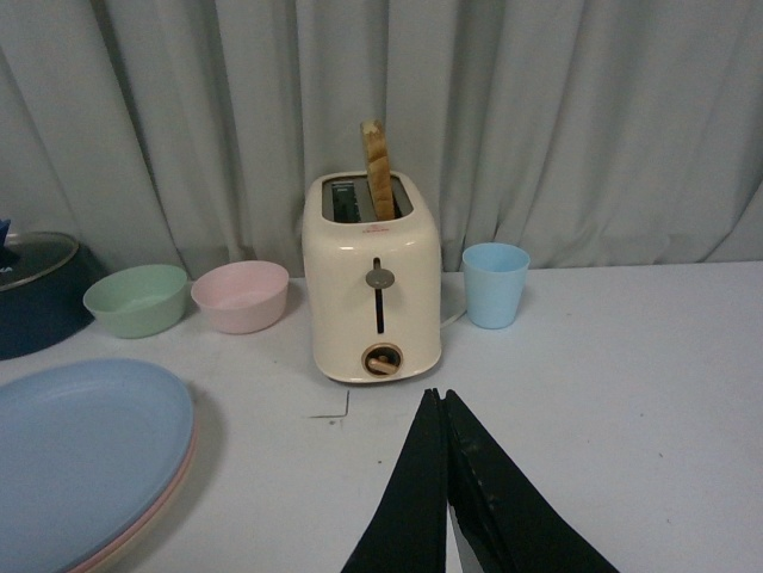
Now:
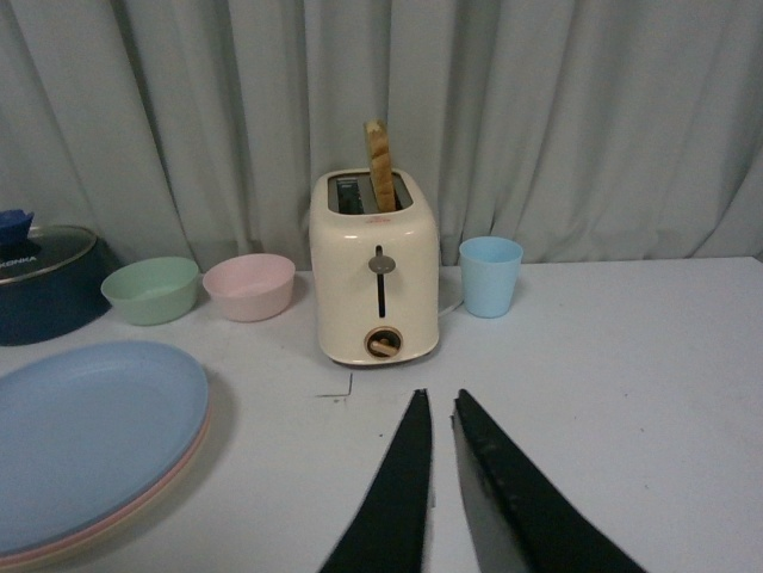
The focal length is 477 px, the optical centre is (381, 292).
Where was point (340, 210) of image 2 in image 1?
[335, 218]
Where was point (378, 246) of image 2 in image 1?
[376, 258]
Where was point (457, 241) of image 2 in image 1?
[459, 246]
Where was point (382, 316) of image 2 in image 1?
[380, 332]
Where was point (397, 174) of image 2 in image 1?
[396, 178]
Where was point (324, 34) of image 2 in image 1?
[318, 28]
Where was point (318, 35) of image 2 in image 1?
[311, 29]
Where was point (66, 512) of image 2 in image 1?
[35, 554]
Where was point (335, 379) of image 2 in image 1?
[331, 397]
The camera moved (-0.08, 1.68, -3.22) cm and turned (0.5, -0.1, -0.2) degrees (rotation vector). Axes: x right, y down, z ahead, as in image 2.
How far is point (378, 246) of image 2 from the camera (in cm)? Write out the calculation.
Same point in image 1: (376, 258)
Lens distortion: small
Corrected for the turn = (376, 258) rotated by (-0.5, 0.1, 0.2) degrees = (377, 262)
Shift in y = 262 − 246 = 16 px
Pixels from centre = 262 − 292 = -30 px
Depth = (focal length × move down − pixels from centre × move ahead) / shift = (477 × 1.68 − (-30) × (-3.22)) / 16 = (801.36 − 96.6) / 16 = 704.76 / 16 = 44.0 cm
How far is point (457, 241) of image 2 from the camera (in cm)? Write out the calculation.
Same point in image 1: (459, 246)
Lens distortion: small
Corrected for the turn = (459, 246) rotated by (-0.5, 0.1, 0.2) degrees = (460, 250)
Shift in y = 250 − 241 = 9 px, too small to triangulate
Depth by eye ≈ 68.3 cm
